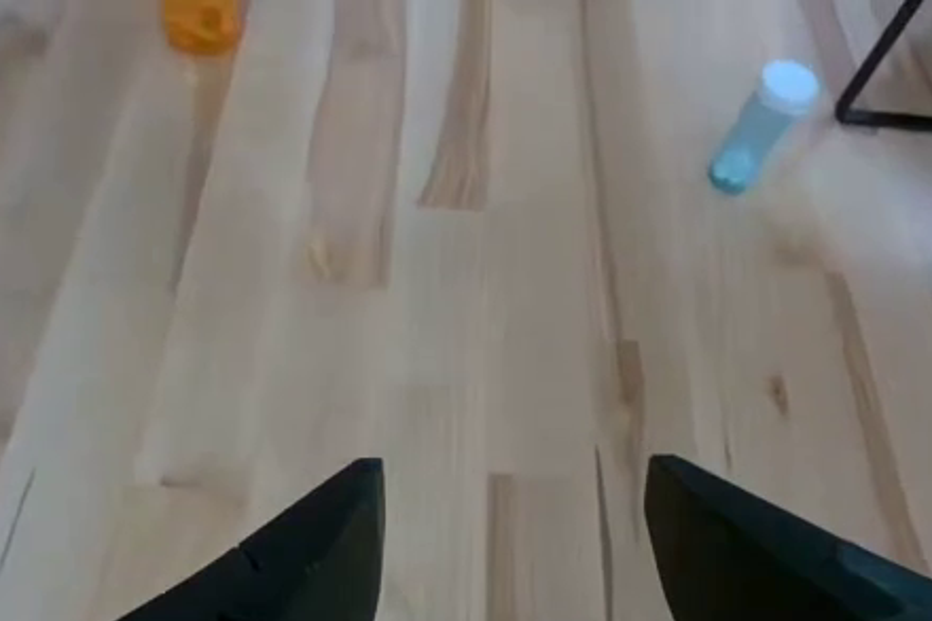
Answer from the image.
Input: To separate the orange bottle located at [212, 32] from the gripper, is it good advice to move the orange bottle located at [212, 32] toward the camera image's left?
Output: yes
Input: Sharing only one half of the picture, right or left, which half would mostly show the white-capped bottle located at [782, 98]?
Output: right
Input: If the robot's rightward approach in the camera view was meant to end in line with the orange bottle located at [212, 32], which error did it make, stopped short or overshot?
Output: overshot
